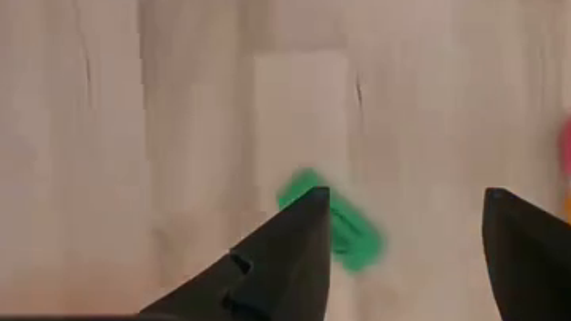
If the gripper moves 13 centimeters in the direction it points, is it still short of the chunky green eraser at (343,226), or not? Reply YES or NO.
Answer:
NO.
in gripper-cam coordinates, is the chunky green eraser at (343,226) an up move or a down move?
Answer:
down
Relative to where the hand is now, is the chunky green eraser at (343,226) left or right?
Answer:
left
